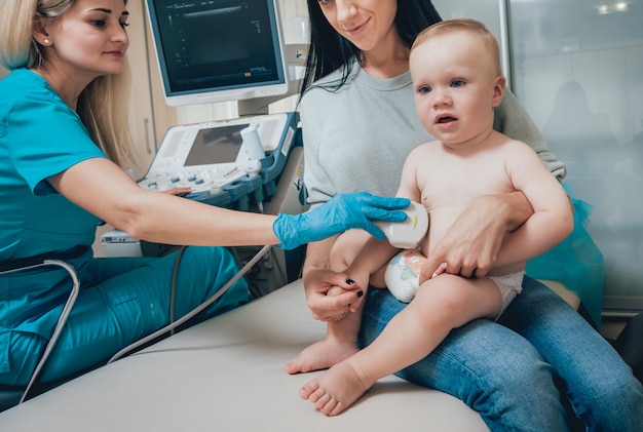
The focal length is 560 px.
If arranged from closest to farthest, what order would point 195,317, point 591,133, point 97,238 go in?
point 195,317, point 591,133, point 97,238

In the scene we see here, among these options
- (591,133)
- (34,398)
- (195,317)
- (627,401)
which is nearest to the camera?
(627,401)

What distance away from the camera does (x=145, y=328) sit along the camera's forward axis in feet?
4.76

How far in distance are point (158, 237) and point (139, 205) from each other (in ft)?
0.26

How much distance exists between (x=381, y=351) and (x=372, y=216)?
0.25 metres

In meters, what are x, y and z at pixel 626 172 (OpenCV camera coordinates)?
(1.11, -0.16, 2.04)

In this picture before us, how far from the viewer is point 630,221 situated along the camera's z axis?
2.08 m

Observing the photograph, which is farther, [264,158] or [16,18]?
[264,158]

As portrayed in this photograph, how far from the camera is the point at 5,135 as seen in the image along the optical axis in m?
1.17

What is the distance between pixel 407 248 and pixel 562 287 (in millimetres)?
822

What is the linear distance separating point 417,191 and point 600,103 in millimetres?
1210

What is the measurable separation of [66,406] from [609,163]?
1919mm

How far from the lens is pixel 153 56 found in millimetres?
3344

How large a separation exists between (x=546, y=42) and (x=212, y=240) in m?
1.59

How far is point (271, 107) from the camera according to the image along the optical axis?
347cm

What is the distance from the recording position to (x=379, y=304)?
113cm

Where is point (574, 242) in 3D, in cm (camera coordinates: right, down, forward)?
(78, 8, 174)

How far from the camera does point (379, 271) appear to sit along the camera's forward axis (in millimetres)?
1152

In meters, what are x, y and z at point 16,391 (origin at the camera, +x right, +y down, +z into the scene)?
(-0.67, 0.39, 1.24)

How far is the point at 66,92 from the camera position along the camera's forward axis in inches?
55.1

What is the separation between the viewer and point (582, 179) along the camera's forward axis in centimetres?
211

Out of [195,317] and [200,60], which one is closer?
[195,317]
